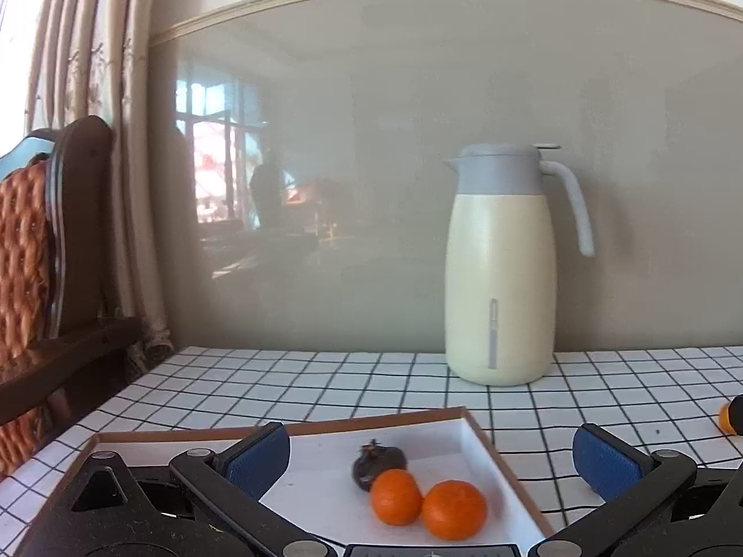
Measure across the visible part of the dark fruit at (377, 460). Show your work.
True size ≈ 4.3 cm
Edges: (351, 476), (399, 448)
Apparent size = √((399 − 351)² + (476 − 448)²) = 56 px
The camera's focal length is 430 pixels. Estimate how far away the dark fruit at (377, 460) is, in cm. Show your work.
Depth = focal length × true size ÷ apparent size = 430 × 4.3 ÷ 56 = 33.0 cm
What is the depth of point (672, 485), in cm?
7.6
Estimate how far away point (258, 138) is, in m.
0.572
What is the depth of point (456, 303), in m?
0.487
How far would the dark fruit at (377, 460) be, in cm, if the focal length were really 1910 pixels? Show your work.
Depth = focal length × true size ÷ apparent size = 1910 × 4.3 ÷ 56 = 146.7 cm
